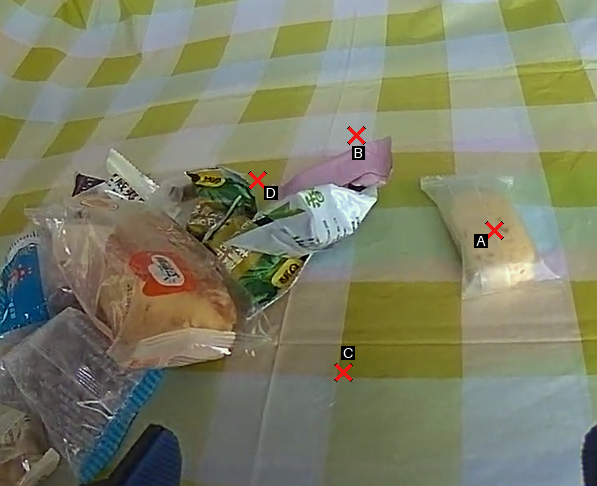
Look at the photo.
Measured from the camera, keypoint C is 22 cm away.
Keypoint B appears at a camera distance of 35 cm.
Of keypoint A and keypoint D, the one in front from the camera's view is keypoint A.
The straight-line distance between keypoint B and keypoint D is 8 cm.
